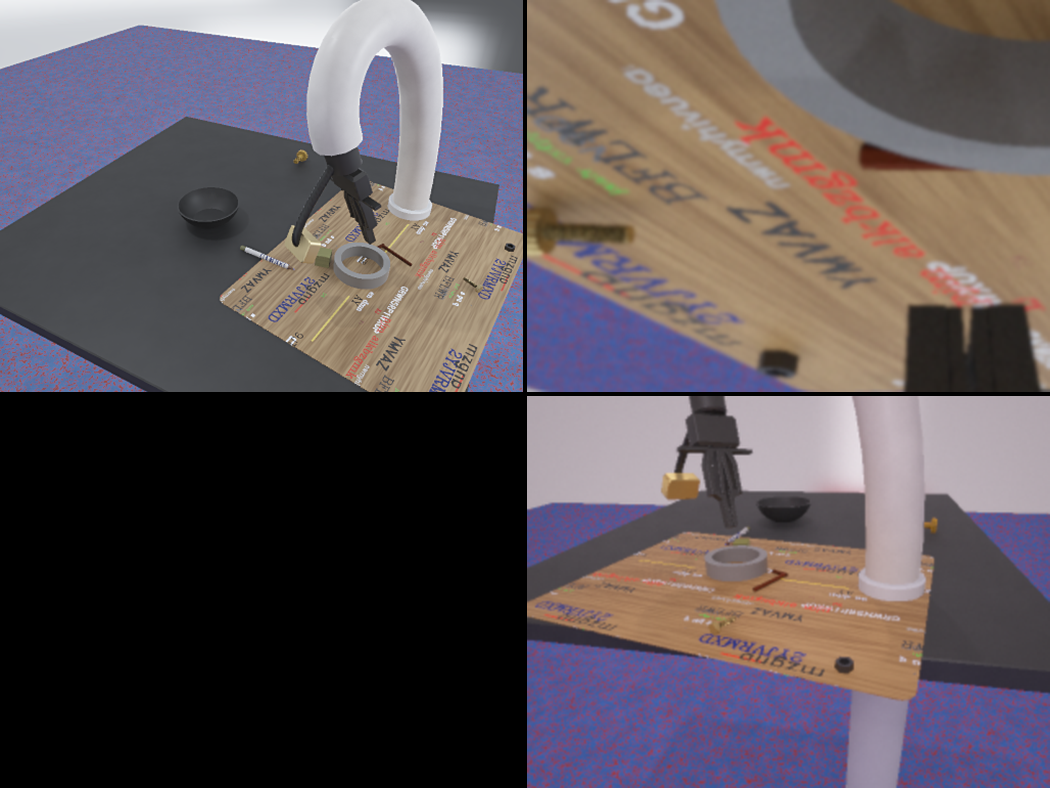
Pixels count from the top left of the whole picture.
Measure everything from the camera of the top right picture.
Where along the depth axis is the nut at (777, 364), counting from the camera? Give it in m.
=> 0.417 metres.
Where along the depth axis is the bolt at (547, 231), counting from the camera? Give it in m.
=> 0.301 metres.
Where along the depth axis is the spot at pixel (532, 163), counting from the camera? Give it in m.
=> 0.277 metres.
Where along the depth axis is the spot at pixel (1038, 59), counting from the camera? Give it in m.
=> 0.184 metres.
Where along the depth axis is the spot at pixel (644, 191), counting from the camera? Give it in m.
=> 0.284 metres.
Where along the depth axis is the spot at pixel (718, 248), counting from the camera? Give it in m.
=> 0.318 metres.
